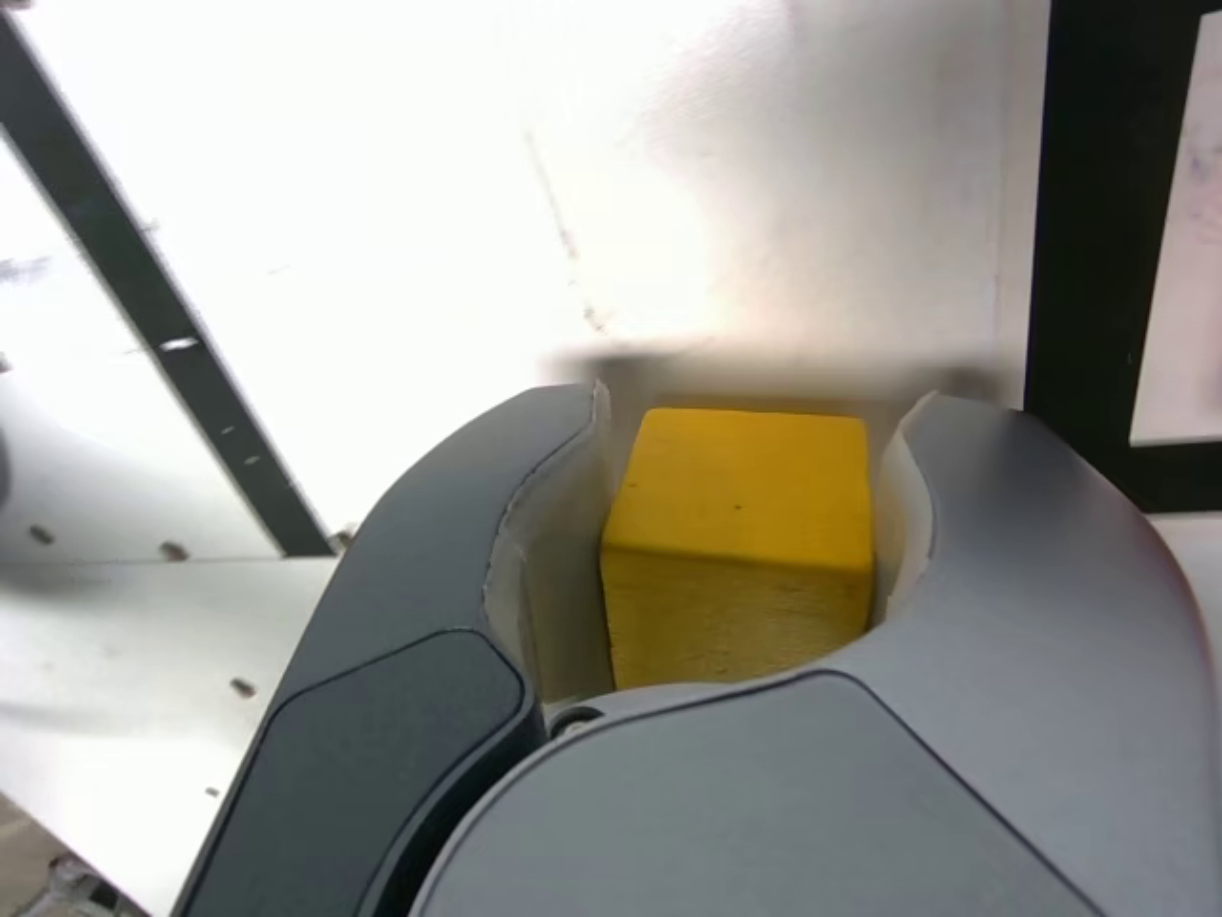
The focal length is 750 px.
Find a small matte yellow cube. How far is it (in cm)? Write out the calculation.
Location: (736, 535)
Opposite edges: (603, 550), (870, 540)
Span in the image = √((870 − 603)² + (550 − 540)²) = 267 px
Physical span ≈ 3.9 cm
Depth = focal length × physical span / span in the image = 750 × 3.9 / 267 = 11.0 cm
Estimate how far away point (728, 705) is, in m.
0.061
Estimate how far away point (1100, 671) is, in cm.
6.2
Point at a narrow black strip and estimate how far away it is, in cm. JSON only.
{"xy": [44, 134], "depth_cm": 15.0}
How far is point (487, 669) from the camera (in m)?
0.072
